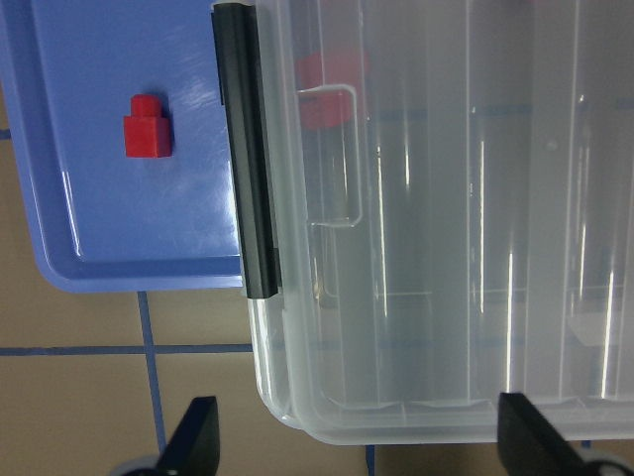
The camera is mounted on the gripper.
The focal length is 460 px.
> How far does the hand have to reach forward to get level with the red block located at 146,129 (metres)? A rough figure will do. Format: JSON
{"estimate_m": 0.28}
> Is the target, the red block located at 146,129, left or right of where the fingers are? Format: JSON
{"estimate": "left"}
